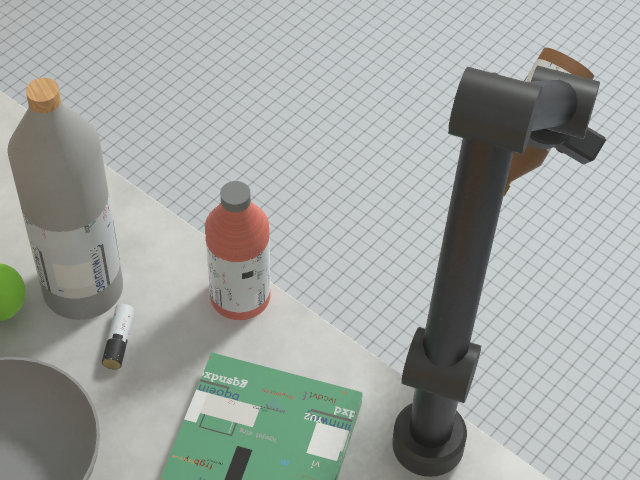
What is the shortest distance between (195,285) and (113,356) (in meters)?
0.13

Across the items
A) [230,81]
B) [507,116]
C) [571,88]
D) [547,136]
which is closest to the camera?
[507,116]

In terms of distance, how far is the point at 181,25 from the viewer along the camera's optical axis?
2989mm

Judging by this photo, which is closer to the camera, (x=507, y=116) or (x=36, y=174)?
(x=507, y=116)

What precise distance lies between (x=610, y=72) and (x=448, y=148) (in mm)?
419

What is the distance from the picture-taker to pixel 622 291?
101.64 inches

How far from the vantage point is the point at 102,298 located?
1463mm

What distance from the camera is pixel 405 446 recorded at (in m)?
1.35

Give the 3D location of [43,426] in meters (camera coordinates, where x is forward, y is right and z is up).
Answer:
(1.387, -0.279, -0.188)

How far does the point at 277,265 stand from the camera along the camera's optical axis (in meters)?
2.60

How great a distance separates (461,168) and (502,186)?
0.04 meters

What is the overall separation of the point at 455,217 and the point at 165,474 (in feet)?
1.36

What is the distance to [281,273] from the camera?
259.3 centimetres

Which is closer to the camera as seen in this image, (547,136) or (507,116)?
(507,116)

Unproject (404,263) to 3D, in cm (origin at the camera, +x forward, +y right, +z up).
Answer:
(261.2, 16.0, -4.5)

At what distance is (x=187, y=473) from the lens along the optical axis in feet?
4.41

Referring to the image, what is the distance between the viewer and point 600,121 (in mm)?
2841
